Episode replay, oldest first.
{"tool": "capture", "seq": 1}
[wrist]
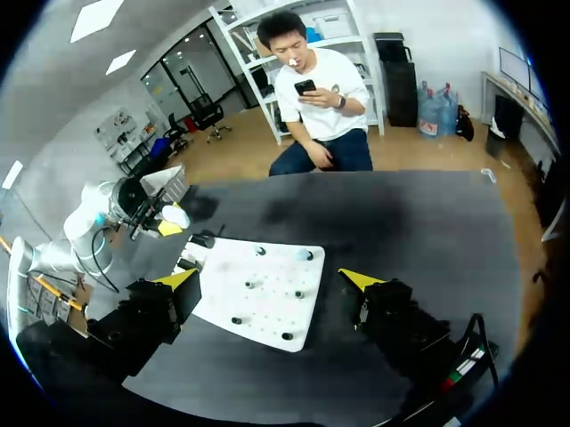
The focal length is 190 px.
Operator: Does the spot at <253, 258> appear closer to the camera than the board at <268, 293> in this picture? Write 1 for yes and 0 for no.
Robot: 0
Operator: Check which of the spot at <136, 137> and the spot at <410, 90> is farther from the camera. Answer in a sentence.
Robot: That would be the spot at <136, 137>.
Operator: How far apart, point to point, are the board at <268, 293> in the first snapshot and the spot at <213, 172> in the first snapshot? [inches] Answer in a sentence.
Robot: That's roughly 88.1 inches.
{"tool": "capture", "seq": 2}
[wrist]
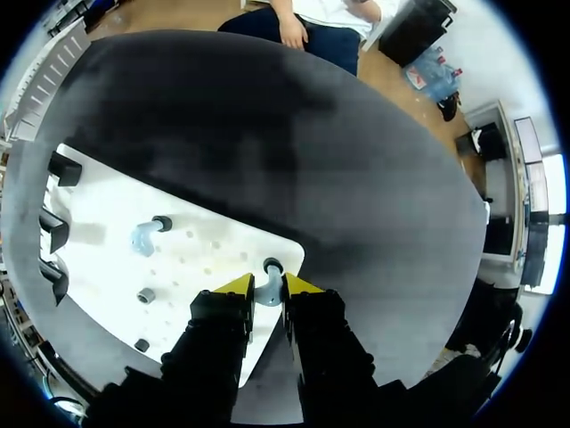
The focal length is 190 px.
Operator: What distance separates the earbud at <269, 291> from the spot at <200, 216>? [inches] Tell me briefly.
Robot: 2.6 inches
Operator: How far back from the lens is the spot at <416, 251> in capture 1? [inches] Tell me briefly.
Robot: 8.3 inches or so.
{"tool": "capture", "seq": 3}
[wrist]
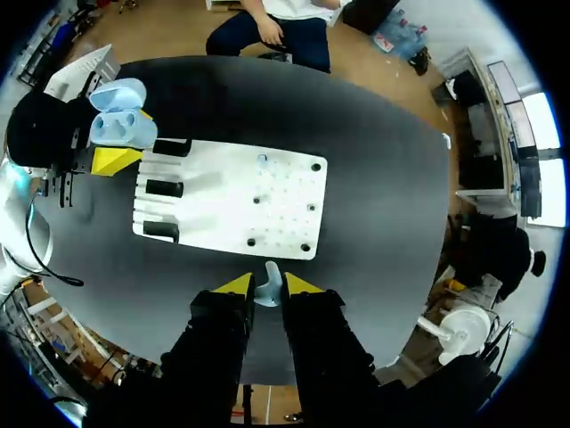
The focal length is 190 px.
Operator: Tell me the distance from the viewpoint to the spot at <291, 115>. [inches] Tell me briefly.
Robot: Approximately 11.0 inches.
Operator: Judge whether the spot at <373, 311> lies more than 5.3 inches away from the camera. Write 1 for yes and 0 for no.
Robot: 1
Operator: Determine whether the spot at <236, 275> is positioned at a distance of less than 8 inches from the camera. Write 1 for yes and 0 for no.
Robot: 0
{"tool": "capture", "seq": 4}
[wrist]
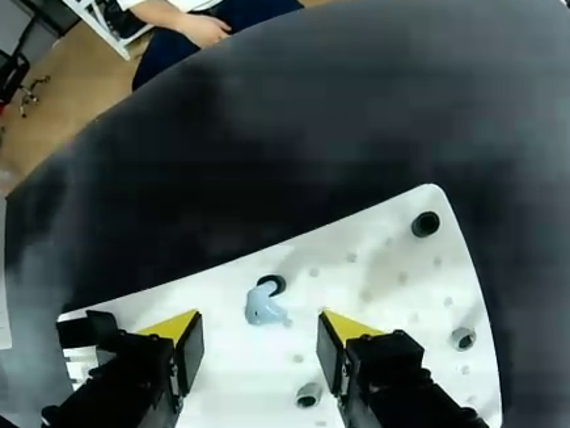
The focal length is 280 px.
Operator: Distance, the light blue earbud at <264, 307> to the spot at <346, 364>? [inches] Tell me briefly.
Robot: Approximately 1.8 inches.
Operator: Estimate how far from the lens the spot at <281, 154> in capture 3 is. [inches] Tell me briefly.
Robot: Somewhere near 10.6 inches.
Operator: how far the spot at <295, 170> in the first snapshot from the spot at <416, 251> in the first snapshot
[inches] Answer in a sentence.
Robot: My estimate is 30.4 inches.
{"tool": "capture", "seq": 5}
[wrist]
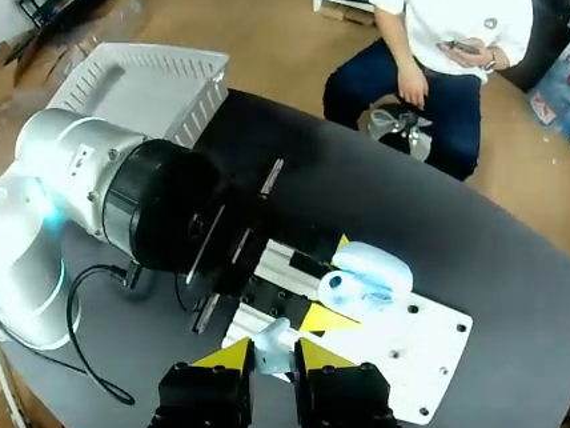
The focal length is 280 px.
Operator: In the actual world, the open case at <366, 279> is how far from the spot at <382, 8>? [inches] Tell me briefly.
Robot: Just about 37.7 inches.
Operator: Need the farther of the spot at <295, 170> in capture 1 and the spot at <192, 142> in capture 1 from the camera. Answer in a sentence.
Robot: My answer is the spot at <192, 142> in capture 1.
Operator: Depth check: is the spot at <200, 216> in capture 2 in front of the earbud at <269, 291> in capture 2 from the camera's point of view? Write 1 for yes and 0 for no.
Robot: 0
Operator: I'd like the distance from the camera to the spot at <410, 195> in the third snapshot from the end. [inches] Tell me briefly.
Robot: Estimated at 12.4 inches.
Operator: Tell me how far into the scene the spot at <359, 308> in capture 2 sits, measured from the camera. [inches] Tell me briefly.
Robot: 5.6 inches from the camera.
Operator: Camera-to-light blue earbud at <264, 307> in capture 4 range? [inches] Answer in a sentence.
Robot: It's about 4.5 inches away.
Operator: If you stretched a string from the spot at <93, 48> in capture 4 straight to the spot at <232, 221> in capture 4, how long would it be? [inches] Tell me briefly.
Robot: Close to 104.4 inches.
